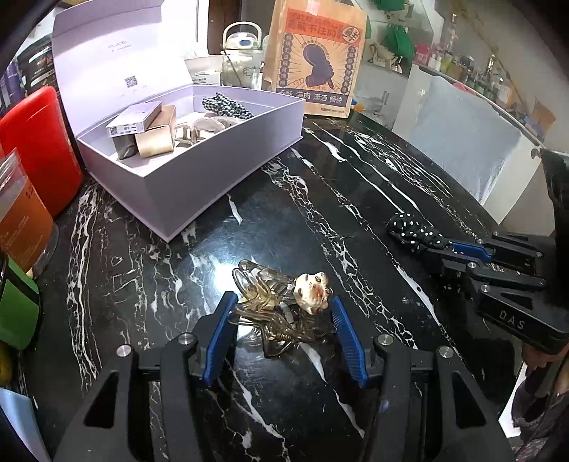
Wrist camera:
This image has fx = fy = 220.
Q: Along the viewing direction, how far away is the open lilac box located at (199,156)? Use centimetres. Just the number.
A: 14.1
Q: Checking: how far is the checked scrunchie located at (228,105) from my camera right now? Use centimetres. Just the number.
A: 23.9
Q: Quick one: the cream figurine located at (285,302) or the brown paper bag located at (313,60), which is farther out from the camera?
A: brown paper bag
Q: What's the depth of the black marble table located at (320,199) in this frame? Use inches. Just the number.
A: 7.7
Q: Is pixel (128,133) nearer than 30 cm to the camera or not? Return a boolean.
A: True
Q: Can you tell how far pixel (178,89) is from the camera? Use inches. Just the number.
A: 10.6
